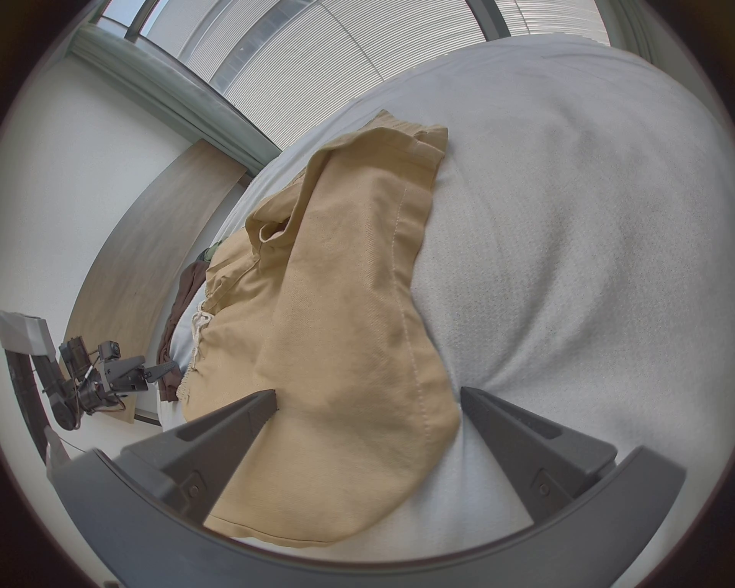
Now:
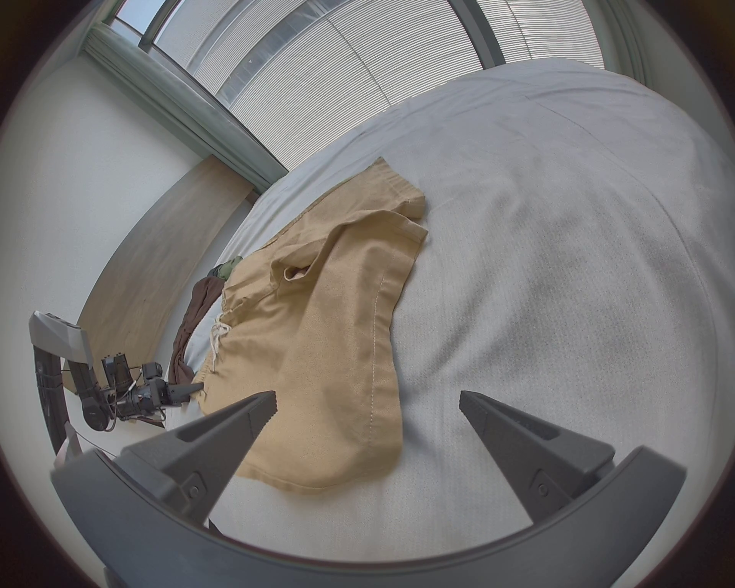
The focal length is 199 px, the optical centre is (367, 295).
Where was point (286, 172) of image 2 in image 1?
[280, 152]
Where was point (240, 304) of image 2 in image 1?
[219, 286]
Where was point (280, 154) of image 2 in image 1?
[275, 137]
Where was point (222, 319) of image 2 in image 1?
[203, 307]
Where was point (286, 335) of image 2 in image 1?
[267, 319]
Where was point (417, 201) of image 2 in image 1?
[438, 132]
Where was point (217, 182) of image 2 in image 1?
[208, 166]
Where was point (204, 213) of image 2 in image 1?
[195, 199]
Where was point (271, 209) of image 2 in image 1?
[262, 186]
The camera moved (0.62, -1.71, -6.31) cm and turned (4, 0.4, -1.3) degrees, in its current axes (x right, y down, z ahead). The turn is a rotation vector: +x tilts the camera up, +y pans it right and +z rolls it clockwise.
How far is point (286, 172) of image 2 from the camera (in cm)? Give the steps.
Same point in image 1: (280, 152)
Lens distortion: too large to triangulate
Estimated depth ≈ 110.8 cm
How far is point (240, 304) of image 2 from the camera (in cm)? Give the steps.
Same point in image 1: (219, 286)
Lens distortion: too large to triangulate
Estimated depth ≈ 30.7 cm
